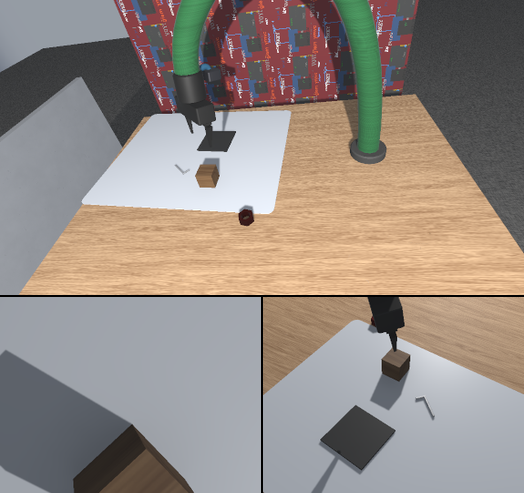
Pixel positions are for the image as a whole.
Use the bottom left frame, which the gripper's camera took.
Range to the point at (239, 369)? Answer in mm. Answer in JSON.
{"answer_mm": 259}
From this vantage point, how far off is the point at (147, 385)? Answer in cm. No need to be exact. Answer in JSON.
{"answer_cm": 25}
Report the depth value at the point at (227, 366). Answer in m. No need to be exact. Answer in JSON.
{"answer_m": 0.26}
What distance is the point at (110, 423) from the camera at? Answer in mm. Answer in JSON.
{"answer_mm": 255}
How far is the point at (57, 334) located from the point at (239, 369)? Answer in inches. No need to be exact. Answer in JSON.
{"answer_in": 4}
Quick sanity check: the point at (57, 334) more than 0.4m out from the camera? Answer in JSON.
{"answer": false}
